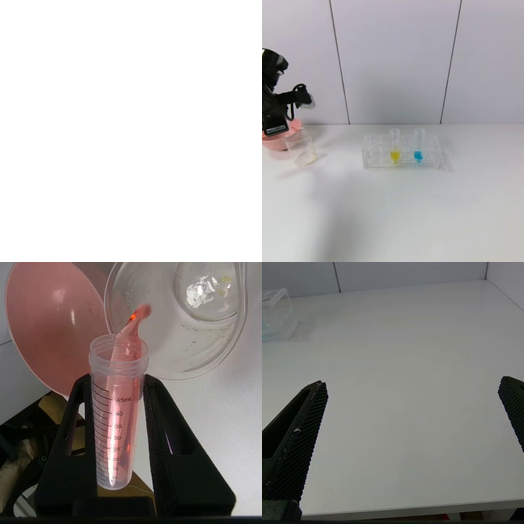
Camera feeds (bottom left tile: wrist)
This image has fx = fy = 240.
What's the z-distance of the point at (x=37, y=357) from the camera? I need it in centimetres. 28.3 cm
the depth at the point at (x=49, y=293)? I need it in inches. 10.5 in
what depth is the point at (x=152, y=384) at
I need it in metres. 0.120 m
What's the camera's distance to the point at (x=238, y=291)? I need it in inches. 7.9 in
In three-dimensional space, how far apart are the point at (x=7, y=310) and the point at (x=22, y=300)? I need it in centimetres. 2.0 cm
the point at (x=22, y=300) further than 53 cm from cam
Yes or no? no
